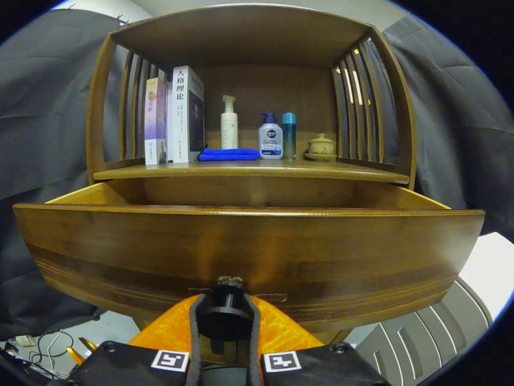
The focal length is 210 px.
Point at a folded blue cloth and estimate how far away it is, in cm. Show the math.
Position in the image: (228, 156)
Endpoints: (199, 154), (260, 154)
Apparent span = 260 - 199 = 61 px
Real span ≈ 13.8 cm
Depth = focal length * real span / apparent span = 210 * 13.8 / 61 = 47.5 cm
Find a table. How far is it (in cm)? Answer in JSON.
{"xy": [251, 169], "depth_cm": 27.3}
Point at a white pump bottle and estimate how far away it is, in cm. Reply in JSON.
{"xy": [229, 124], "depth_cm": 48.3}
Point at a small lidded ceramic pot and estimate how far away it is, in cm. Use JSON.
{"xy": [321, 146], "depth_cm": 48.0}
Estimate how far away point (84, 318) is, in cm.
80.4
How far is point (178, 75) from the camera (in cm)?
36.1
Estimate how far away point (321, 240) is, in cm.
12.8
